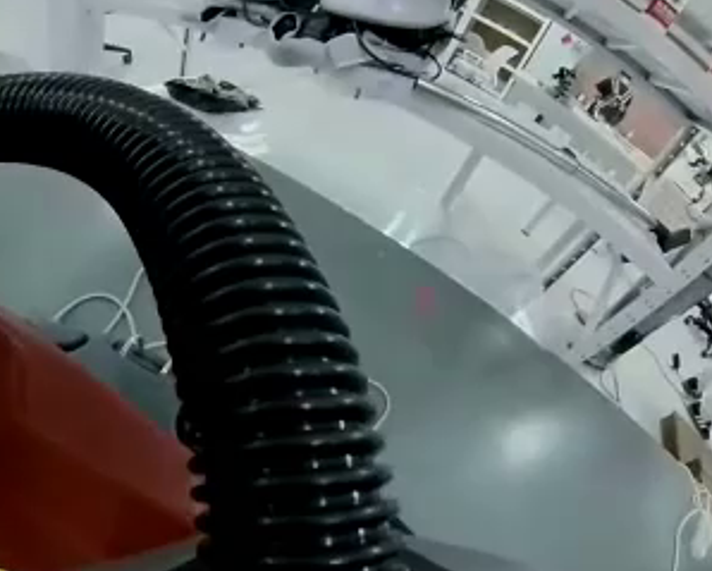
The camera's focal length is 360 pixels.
Q: Judging by depth only, is the point at 500,84 nearer to the viewer than the point at 493,156? (Y/N)
A: N
Q: From the camera's viewpoint, is the point at 519,228 closer in than the point at 419,89? (Y/N)
A: N
Q: Depth estimate for the point at 304,32, please. Answer in cm.
A: Close to 84.0 centimetres.
Q: The point at 56,318 — depth (cm)?
A: It's about 49.5 centimetres away.
